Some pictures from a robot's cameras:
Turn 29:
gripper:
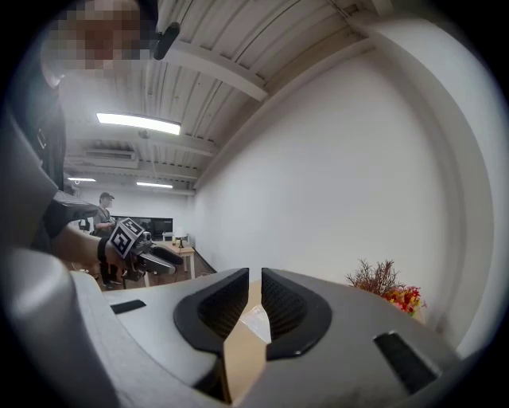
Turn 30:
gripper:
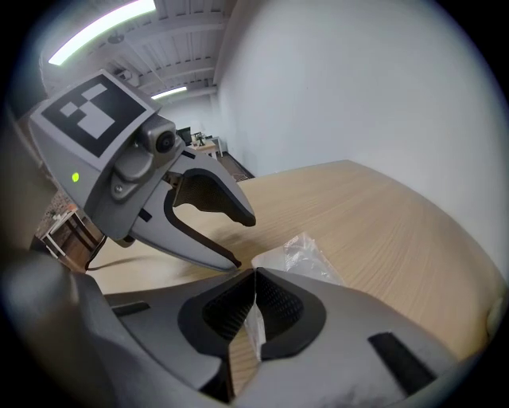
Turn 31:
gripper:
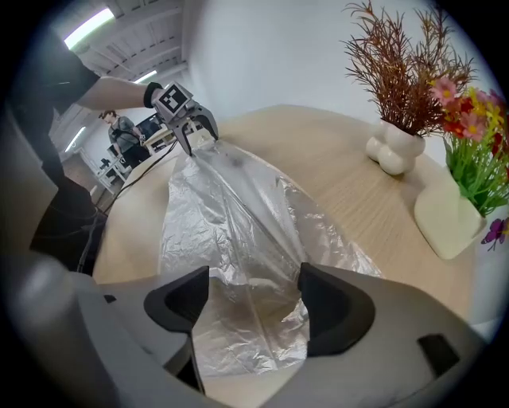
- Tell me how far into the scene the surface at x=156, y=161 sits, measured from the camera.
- 0.39 metres
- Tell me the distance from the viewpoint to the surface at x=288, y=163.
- 0.21 metres
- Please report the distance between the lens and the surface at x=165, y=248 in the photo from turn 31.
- 0.14 metres
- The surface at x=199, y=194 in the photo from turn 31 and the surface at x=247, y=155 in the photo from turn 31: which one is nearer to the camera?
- The surface at x=199, y=194 in the photo from turn 31
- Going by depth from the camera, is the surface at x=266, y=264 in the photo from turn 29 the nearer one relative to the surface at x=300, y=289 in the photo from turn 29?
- Nope
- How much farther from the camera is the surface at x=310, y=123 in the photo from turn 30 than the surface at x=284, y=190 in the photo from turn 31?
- 0.54 metres
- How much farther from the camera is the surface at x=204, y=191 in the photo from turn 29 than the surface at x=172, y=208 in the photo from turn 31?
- 3.14 metres
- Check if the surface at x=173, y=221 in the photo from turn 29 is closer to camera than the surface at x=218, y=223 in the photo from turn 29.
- Nope
